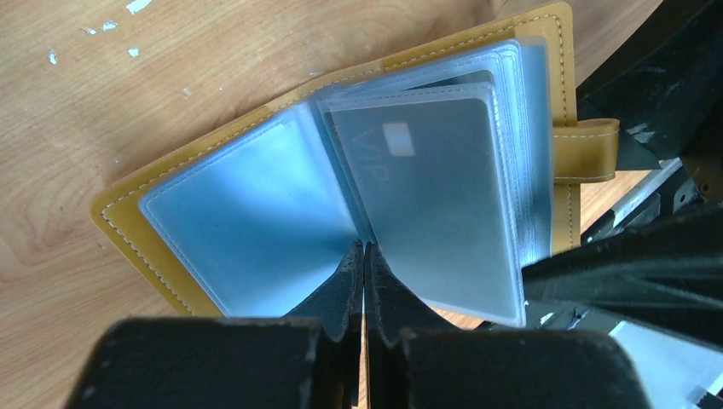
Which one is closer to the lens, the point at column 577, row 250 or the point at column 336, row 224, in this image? the point at column 577, row 250
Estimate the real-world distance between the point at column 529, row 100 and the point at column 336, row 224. roughly 7.5 centimeters
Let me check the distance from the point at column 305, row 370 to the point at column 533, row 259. roughly 12.6 centimeters
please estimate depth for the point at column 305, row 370 roughly 3.1 centimeters
